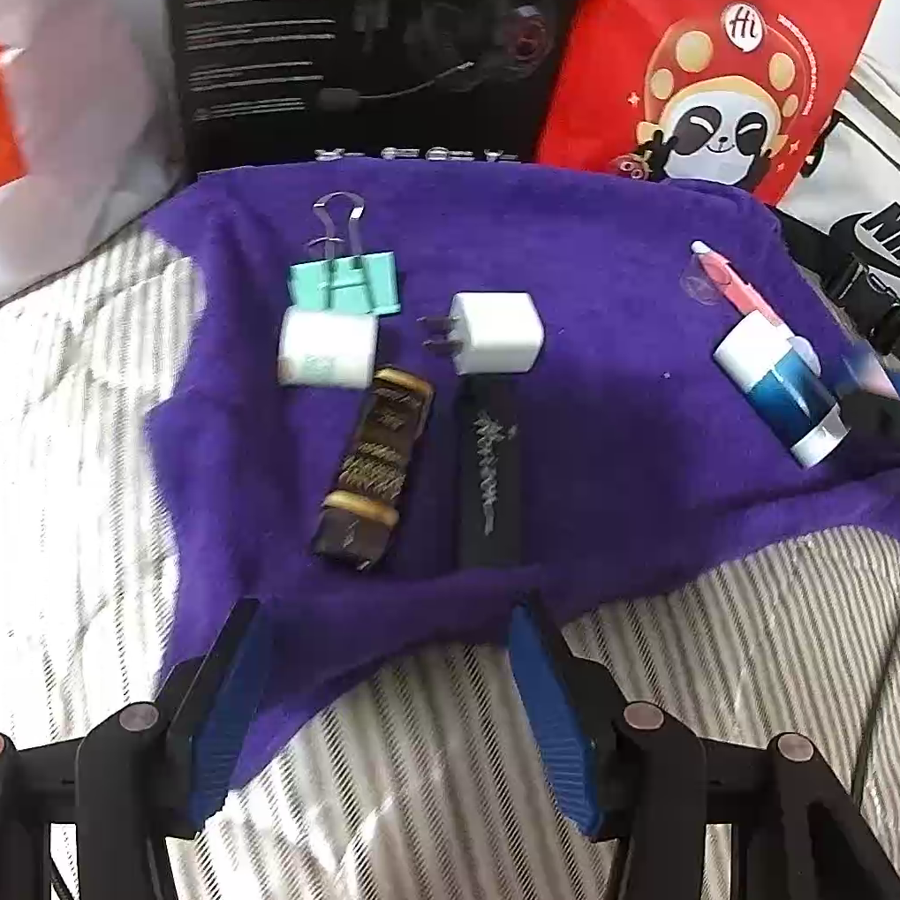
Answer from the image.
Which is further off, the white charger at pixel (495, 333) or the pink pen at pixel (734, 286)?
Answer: The pink pen sits farther back.
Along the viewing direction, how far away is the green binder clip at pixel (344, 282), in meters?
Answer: 0.209m.
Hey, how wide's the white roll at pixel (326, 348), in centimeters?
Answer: roughly 3.3cm
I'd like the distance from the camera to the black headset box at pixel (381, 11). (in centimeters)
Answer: It's 18.8cm away.
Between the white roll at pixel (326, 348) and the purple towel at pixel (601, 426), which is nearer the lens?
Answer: It's the white roll.
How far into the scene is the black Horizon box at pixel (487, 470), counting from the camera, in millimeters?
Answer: Around 179mm.
